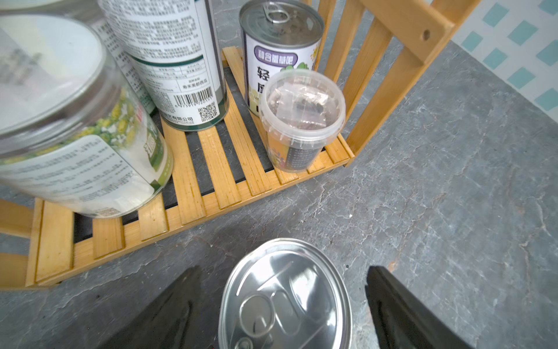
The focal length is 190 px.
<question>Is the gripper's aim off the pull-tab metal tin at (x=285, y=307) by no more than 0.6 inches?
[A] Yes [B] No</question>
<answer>[B] No</answer>
